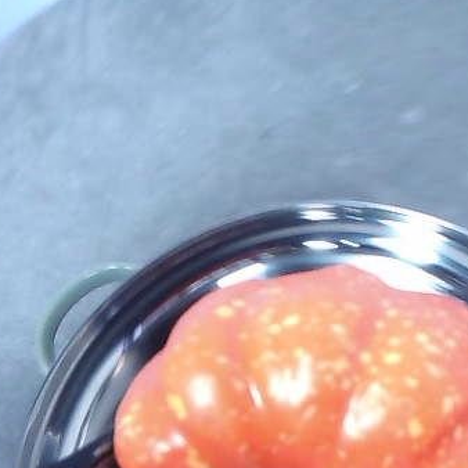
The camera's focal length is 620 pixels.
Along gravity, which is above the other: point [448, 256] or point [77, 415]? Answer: Point [448, 256]
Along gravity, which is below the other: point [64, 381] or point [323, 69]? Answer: Point [323, 69]
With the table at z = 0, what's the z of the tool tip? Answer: ~23.4 cm
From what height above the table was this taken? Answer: ~36.1 cm
